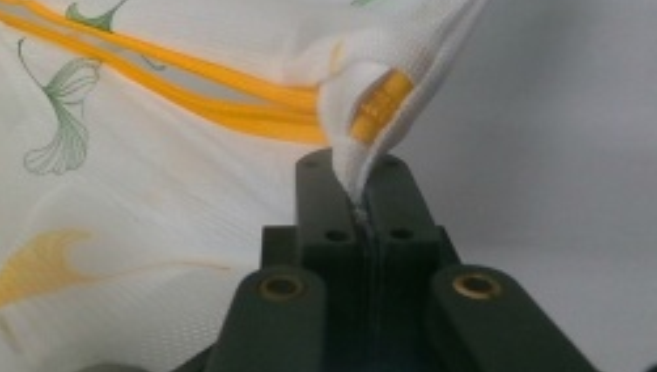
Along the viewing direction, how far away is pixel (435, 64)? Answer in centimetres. Close to 12.3 cm.
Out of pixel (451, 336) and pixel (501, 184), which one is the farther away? Pixel (501, 184), it's more distant.
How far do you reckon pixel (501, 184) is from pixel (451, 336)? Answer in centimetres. Straight line: 10.2 cm.
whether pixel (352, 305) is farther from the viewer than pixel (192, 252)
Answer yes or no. No
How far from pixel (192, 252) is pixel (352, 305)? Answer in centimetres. Estimated: 11.7 cm.
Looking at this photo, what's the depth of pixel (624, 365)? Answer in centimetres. Close to 13.0 cm.
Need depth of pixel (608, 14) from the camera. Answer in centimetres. Approximately 16.4 cm.
